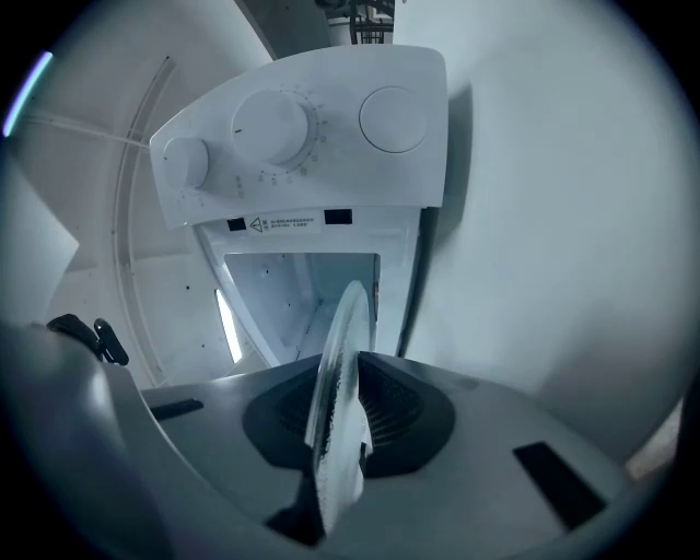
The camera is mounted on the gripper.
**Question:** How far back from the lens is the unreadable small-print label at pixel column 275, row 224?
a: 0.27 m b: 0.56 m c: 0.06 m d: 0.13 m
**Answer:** d: 0.13 m

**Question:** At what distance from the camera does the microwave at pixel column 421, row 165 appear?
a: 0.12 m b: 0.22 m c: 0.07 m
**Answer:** c: 0.07 m

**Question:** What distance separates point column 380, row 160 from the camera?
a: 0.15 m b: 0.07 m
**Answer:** b: 0.07 m

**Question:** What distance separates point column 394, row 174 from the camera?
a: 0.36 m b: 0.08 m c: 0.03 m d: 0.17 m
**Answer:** b: 0.08 m

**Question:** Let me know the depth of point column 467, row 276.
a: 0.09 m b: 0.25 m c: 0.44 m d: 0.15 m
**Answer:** a: 0.09 m

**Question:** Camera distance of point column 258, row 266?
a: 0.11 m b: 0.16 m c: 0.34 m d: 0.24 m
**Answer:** d: 0.24 m

